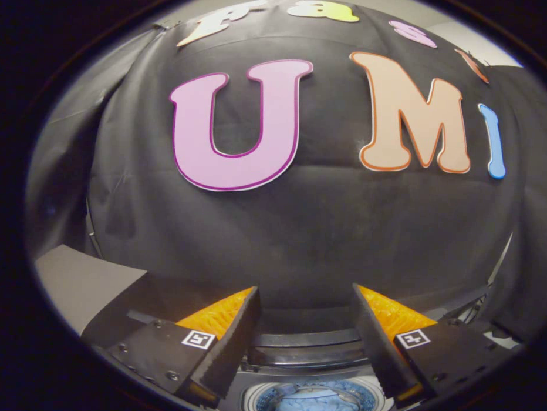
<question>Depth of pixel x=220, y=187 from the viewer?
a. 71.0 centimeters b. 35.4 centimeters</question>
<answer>b</answer>
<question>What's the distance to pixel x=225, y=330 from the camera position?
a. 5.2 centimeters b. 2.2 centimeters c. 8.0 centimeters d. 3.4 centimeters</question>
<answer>c</answer>
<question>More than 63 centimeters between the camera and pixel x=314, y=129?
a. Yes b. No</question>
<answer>b</answer>
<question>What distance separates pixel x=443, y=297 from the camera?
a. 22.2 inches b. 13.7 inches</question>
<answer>b</answer>
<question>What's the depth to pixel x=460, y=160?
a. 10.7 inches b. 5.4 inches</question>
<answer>a</answer>
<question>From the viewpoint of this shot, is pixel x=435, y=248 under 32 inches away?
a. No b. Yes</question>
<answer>b</answer>
